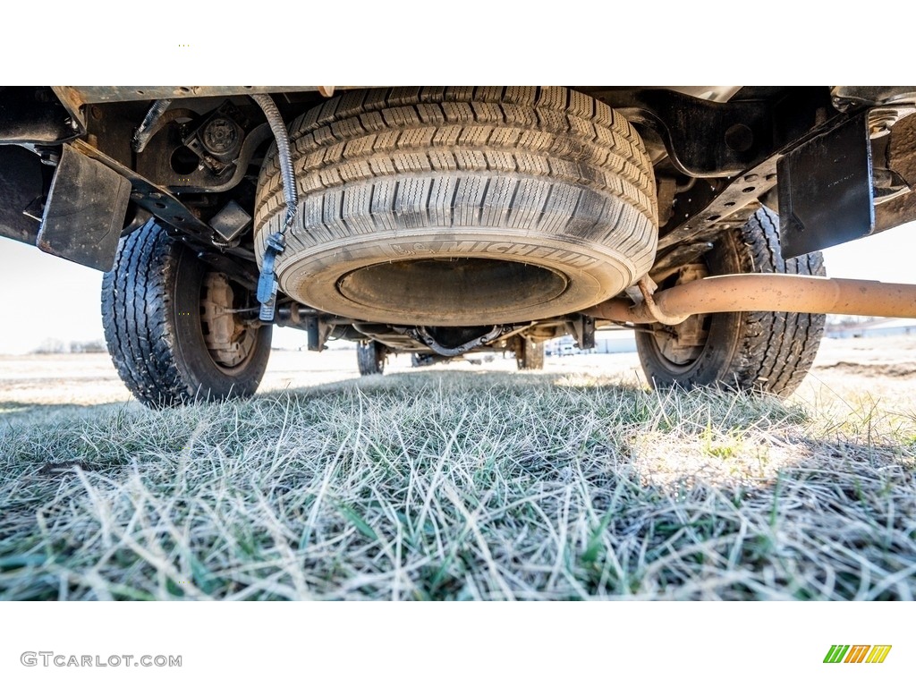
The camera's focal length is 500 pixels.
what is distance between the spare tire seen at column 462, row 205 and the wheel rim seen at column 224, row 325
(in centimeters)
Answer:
approximately 131 centimeters
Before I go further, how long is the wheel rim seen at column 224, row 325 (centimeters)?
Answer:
approximately 40 centimeters
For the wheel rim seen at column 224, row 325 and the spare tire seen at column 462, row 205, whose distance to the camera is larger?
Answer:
the wheel rim
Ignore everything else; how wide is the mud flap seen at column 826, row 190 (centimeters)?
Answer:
approximately 23 centimeters
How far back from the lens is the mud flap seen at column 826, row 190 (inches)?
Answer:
approximately 42 inches
